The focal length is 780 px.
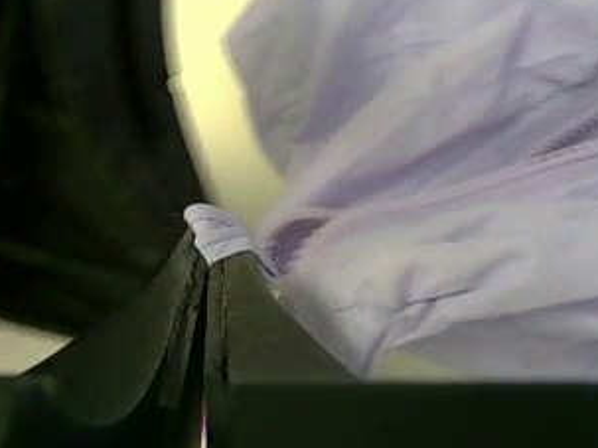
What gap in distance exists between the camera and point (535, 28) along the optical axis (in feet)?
0.95

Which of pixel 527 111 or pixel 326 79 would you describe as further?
pixel 326 79

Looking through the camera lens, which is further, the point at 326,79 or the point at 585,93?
the point at 326,79

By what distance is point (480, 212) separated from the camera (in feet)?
0.94

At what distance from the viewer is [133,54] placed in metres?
0.18

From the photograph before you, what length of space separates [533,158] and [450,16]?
6.7 centimetres

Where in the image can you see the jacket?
[229,235]

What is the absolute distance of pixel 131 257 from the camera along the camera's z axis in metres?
0.19

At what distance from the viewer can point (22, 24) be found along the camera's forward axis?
6.07 inches

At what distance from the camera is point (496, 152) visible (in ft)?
0.96

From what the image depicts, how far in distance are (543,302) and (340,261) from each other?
7.1cm

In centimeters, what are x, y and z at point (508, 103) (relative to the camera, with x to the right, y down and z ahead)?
(7.8, -4.6, 29.4)

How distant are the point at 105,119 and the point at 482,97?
0.565 feet

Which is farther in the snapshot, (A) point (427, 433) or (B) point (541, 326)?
(B) point (541, 326)

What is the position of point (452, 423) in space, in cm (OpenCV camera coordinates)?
(0.6, 0.8, 3.4)

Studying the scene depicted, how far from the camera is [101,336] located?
92 millimetres

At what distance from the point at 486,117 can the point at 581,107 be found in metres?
0.03

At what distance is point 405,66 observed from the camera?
0.32 metres
